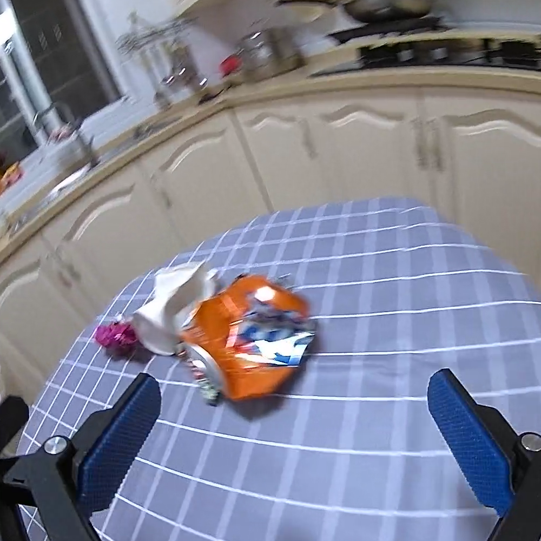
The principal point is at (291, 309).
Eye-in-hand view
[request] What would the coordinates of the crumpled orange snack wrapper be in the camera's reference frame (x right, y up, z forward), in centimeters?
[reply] (-3.4, -4.8, 25.1)
